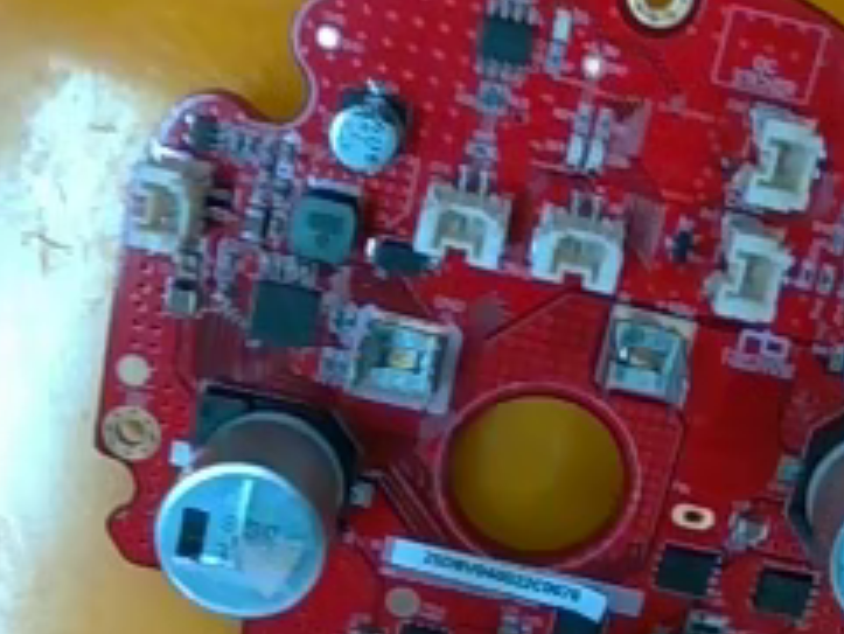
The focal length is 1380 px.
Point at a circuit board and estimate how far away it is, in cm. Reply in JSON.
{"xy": [712, 218], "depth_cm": 13.4}
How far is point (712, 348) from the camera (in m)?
0.14
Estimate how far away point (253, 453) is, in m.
0.13
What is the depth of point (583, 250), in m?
0.13
